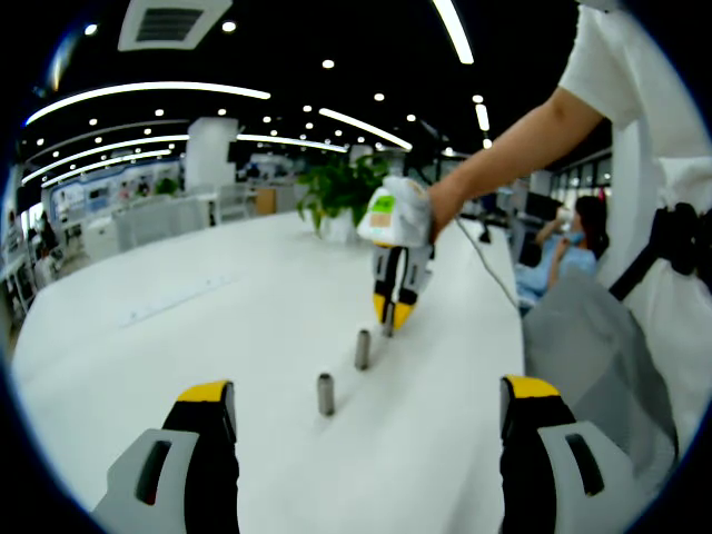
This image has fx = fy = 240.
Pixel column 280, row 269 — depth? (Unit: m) 0.542 m
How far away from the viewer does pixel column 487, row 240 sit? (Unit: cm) 100.2 cm
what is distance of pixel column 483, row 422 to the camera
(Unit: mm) 198 mm
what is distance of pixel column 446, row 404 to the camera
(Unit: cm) 22.7 cm
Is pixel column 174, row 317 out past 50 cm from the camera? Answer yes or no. no
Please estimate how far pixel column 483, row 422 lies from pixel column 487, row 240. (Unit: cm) 97.7 cm
